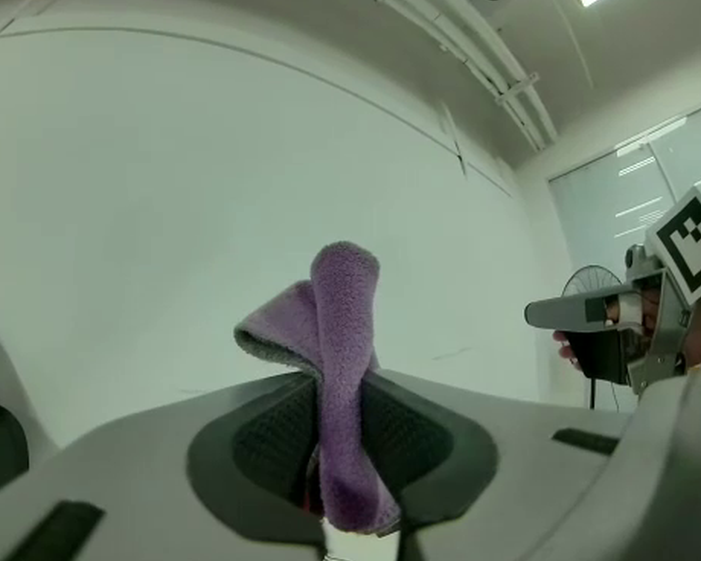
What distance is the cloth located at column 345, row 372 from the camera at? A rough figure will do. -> 10 cm
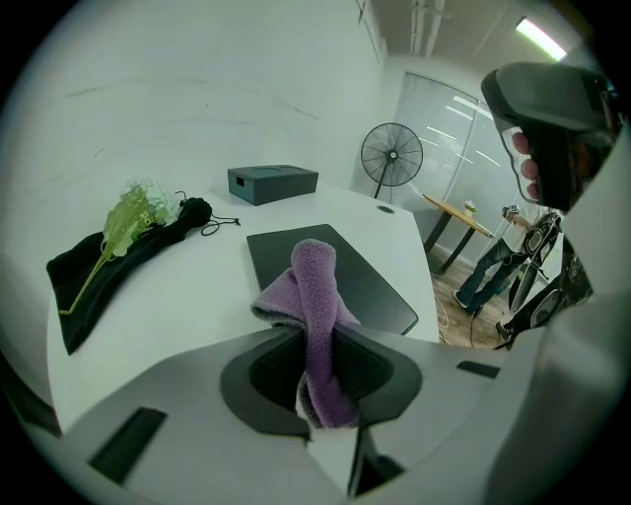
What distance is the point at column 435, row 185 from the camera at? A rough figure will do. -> 169 cm
